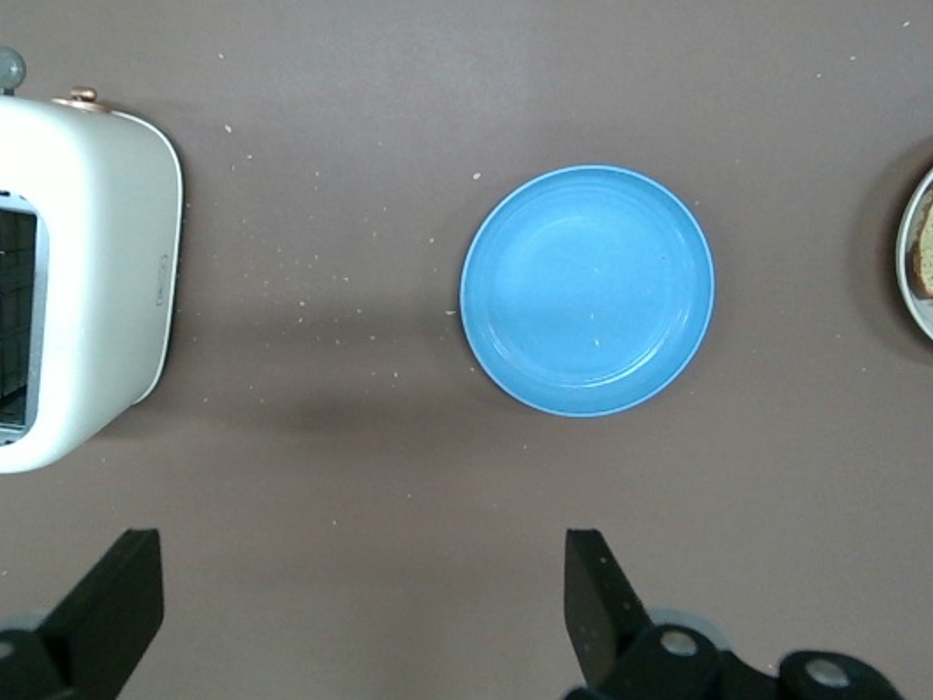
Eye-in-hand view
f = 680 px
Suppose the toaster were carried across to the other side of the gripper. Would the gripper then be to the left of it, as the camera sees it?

yes

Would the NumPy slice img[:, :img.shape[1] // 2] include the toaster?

yes

